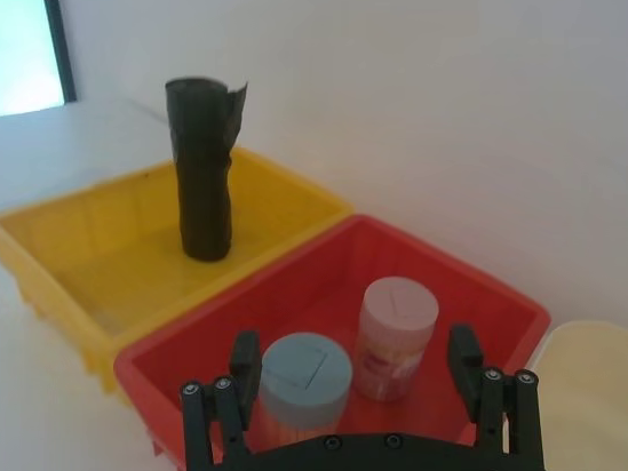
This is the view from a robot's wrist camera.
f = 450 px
The distance between the lens and the spot at pixel x=134, y=72 is 0.692 meters.
In the depth comparison of the spot at pixel x=166, y=25 and the spot at pixel x=405, y=151, the closer one is the spot at pixel x=405, y=151.
The segment joining the spot at pixel x=94, y=176 and the spot at pixel x=248, y=367 has a length of 0.464 meters.
With the spot at pixel x=473, y=278 set to zero depth, the spot at pixel x=265, y=207 sits at 0.129 meters.
